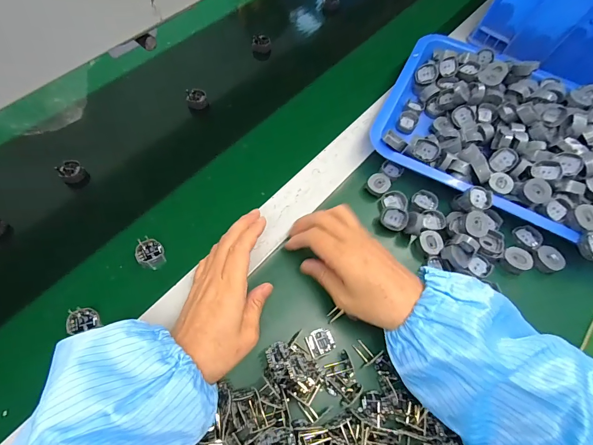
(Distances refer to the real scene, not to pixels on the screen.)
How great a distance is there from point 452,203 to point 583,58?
12.07 inches

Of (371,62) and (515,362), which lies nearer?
(515,362)

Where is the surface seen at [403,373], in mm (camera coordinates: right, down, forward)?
(87, 125, 286)

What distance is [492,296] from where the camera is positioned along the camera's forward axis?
29.5 cm

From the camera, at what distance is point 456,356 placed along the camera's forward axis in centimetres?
25.9

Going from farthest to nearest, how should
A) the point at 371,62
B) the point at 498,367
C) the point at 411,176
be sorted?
the point at 371,62 > the point at 411,176 > the point at 498,367

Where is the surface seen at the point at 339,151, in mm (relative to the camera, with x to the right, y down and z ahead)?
(54, -93, 444)

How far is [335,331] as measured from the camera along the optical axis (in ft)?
1.124

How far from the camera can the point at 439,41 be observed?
1.679ft

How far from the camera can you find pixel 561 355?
0.296 meters

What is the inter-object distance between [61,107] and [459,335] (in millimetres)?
662

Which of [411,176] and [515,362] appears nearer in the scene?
[515,362]

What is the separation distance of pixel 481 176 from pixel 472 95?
0.123 meters

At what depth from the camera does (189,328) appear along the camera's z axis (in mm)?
275

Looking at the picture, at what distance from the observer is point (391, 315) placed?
0.293 m

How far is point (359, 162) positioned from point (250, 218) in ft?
0.573

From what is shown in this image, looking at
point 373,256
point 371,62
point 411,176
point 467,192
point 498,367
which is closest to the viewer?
point 498,367

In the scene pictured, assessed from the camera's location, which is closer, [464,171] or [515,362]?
[515,362]

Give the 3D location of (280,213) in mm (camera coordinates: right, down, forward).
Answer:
(-20, -11, 390)

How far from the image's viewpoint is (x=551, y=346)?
0.296m

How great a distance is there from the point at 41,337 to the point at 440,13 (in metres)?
0.783

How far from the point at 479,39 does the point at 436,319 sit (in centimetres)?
49.5

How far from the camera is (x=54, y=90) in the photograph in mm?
528
